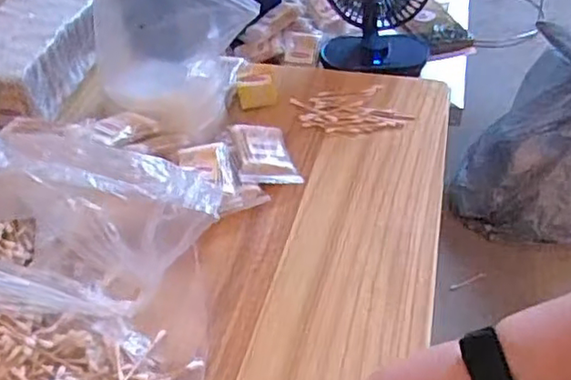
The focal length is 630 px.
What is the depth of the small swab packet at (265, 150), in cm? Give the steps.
Opposite edges: (229, 127), (303, 182)
Actual size: about 9.9 cm
Size in the image = sqrt((303 - 229)^2 + (182 - 127)^2) = 92 px
Depth = focal length * actual size / size in the image = 630 * 9.9 / 92 = 67.8 cm
